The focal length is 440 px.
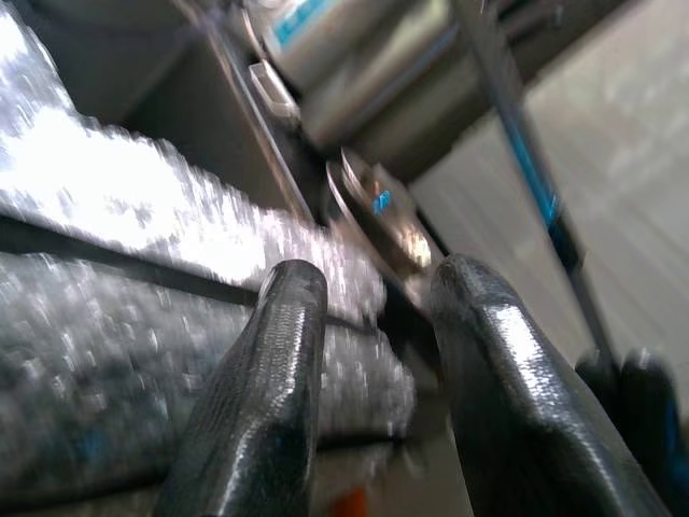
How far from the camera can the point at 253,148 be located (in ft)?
1.34

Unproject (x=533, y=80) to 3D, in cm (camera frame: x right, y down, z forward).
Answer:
(32.0, -30.5, 72.7)

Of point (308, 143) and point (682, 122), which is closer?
point (308, 143)

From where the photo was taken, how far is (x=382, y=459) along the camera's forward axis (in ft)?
0.84

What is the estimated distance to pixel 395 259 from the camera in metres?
0.35

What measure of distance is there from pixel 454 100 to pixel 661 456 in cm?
48.0

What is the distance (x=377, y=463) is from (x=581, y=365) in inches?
5.80

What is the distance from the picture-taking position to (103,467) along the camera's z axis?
0.12 metres

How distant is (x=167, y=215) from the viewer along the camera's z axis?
0.14 metres

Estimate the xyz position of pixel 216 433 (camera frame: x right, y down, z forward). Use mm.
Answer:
(-17, 23, 55)

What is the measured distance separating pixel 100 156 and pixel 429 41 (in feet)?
1.41

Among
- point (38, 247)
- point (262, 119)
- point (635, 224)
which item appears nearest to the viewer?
point (38, 247)

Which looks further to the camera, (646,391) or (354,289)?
(354,289)

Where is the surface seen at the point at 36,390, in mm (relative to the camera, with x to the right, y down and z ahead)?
(-69, 30, 94)

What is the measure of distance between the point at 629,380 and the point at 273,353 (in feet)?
0.44

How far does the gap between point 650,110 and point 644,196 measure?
0.445 ft

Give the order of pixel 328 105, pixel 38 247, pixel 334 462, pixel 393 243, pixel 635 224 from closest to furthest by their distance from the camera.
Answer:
1. pixel 38 247
2. pixel 334 462
3. pixel 393 243
4. pixel 328 105
5. pixel 635 224

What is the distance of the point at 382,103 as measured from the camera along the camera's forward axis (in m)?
0.50

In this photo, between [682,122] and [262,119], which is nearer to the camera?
[262,119]

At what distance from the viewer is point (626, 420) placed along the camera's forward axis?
0.14 m

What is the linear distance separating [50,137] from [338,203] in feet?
0.77

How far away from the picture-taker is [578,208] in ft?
2.08

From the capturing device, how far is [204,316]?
0.14m
